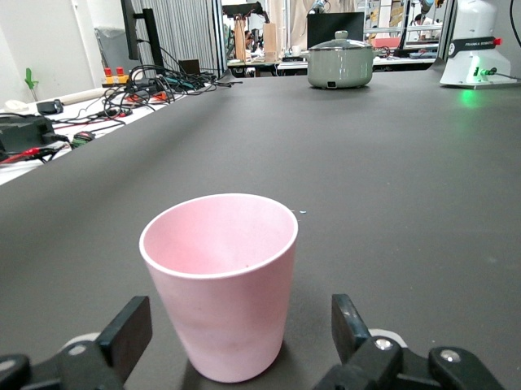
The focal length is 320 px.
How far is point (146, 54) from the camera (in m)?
1.469
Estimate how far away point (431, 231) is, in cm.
28.6
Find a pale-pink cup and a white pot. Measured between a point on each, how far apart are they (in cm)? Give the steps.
Pale-pink cup: at (217, 252), depth ≈ 19.1 cm
White pot: at (340, 61), depth ≈ 110.9 cm
Gap across the image ≈ 59.9 cm
Depth gap = 110.9 - 19.1 = 91.8 cm
Distance = √(gap across the image² + depth gap²) = √(59.9² + 91.8²) = 109.6 cm
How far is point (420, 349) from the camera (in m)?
0.178
